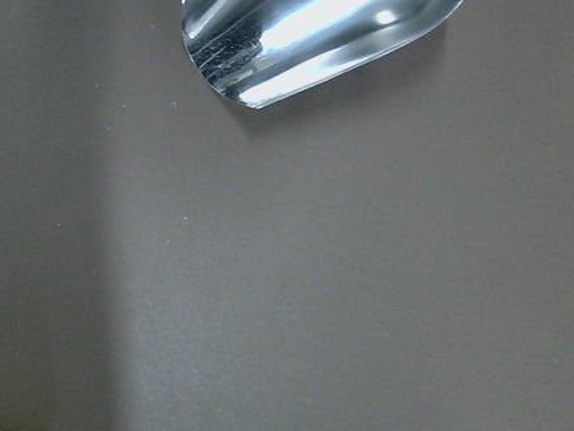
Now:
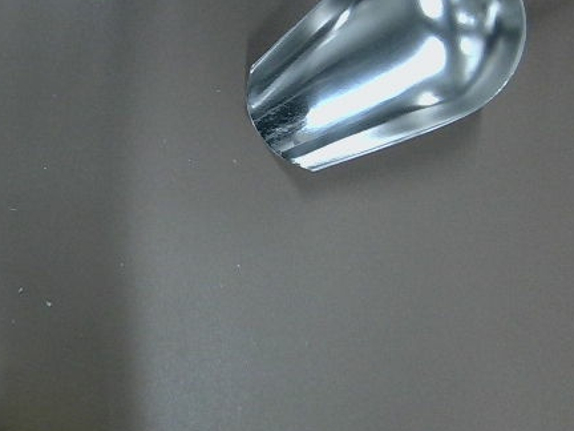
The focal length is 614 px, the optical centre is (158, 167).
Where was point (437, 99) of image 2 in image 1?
[394, 17]
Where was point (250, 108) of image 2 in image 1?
[187, 42]
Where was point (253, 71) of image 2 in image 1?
[188, 0]
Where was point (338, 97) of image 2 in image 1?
[283, 22]
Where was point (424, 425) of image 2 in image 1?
[396, 378]
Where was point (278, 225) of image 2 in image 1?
[227, 171]
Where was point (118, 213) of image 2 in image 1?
[52, 168]
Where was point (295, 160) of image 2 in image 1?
[239, 97]
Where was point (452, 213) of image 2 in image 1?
[418, 147]
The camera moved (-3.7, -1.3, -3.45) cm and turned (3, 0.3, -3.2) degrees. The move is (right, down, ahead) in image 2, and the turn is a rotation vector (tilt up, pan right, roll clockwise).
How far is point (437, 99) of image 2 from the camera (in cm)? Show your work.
In image 1: (394, 17)
Lens distortion: small
Corrected for the turn = (394, 17) rotated by (-3, -0.3, 3.2) degrees = (395, 64)
Disparity in x = 395 - 437 = -42 px
Pixels from centre = 395 - 158 = 237 px
Depth = (focal length * move right - pixels from centre * move ahead) / disparity = (614 * (-3.7) - 237 * (-3.45)) / (-42) = (-2271.8 - (-817.65)) / (-42) = -1454.15 / (-42) = 34.6 cm
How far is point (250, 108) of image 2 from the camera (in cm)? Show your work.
In image 1: (187, 42)
Lens distortion: small
Corrected for the turn = (187, 42) rotated by (-3, -0.3, 3.2) degrees = (190, 77)
Disparity in x = 190 - 250 = -60 px
Pixels from centre = 190 - 158 = 32 px
Depth = (focal length * move right - pixels from centre * move ahead) / disparity = (614 * (-3.7) - 32 * (-3.45)) / (-60) = (-2271.8 - (-110.4)) / (-60) = -2161.4 / (-60) = 36.0 cm
